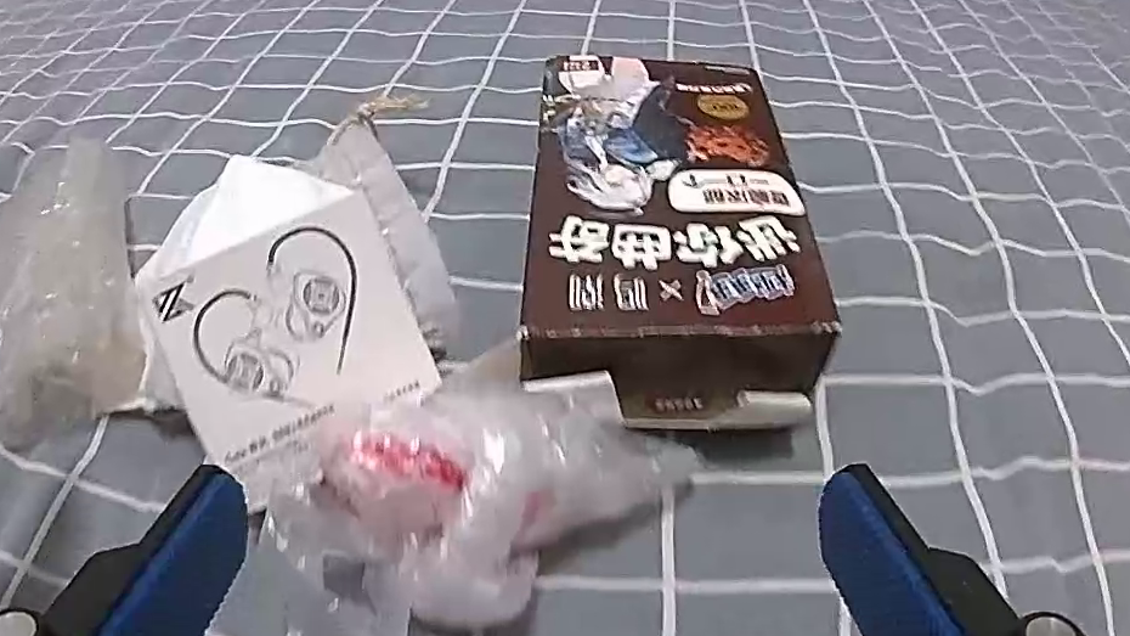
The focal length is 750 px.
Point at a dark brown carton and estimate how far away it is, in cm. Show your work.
Pixel: (673, 275)
Opposite edges: (530, 229), (819, 255)
Size in the image = √((819 - 530)² + (255 - 229)²) = 290 px
Real size ≈ 9.0 cm
Depth = focal length · real size / size in the image = 750 · 9.0 / 290 = 23.3 cm
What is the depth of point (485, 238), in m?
0.298
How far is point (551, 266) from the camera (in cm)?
22.1
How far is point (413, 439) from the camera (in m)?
0.167
